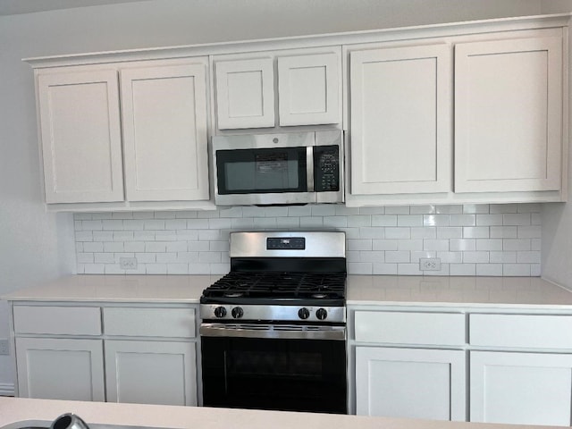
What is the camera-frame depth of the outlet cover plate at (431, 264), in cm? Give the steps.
Edge pixels: (418, 264), (440, 264)
Physical size across the line of sight ≈ 13.9 cm
Size in the image = 440 − 418 = 22 px
Focal length ≈ 430 px
Distance = focal length × physical size / size in the image = 430 × 13.9 / 22 = 271.7 cm
